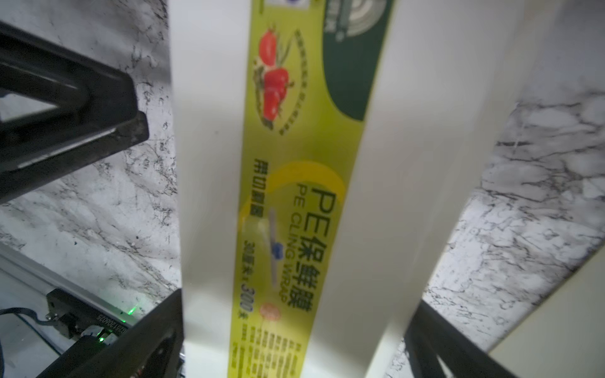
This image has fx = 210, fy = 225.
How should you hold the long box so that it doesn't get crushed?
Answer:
Gently, by its sides
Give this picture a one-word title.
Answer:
Packaging
Give me the difference in range between the spot at (61, 184) and the spot at (519, 236), the first being farther. I need it in cm. Reply in plain English.
Answer:
The spot at (61, 184) is more remote from the camera than the spot at (519, 236) by 7.9 centimeters.
how far apart the spot at (61, 184) and the yellow label @ (294, 202)
I need it in cm. Reply in plain English.
Answer:
The spot at (61, 184) and the yellow label @ (294, 202) are 27.9 centimeters apart.
Is the yellow label @ (294, 202) more than 4 centimeters from where the picture was taken? Reply YES or NO.
Answer:
YES.
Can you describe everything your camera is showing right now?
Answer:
A long white box with a printed yellow-green band fills the middle of the view, above a white surface with grey marble-like veining. Dark angular parts reach in from the left, and more dark shapes sit behind the lower end of the box. In the bottom left corner there is a metal rail with a black device, a cable and a small green light.
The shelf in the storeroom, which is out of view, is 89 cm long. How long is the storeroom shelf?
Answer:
The storeroom shelf is 89 cm long.
Is the spot at (54, 349) farther from the camera than the spot at (491, 314), or is it the other way around? Reply in plain English.
Answer:
Between the spot at (54, 349) and the spot at (491, 314), the greater distance from the camera belongs to the spot at (54, 349).
